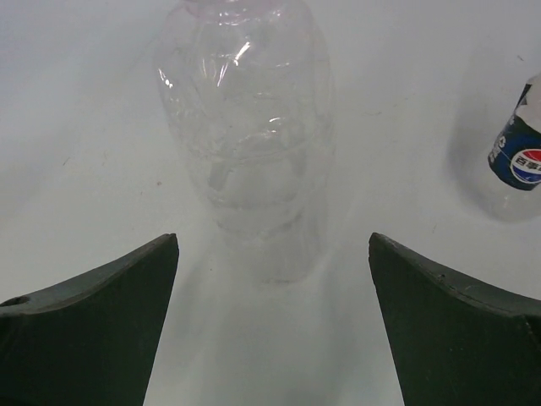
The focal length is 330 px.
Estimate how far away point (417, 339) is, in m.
0.100
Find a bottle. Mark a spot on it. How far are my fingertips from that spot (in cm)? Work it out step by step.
Where the fingertips would meet: at (271, 242), depth ≈ 14.9 cm
Bottle: at (243, 65), depth ≈ 37.4 cm
Ahead = object depth - fingertip depth = 37.4 - 14.9 = 22.5 cm
Right of the fingertips ≈ -3.4 cm
Down from the fingertips ≈ -17.5 cm
Straight-line distance = √(ahead² + right² + down²) = √(22.5² + (-3.4)² + (-17.5)²) = 28.7 cm
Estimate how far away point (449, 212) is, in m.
0.251
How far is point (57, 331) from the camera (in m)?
0.068
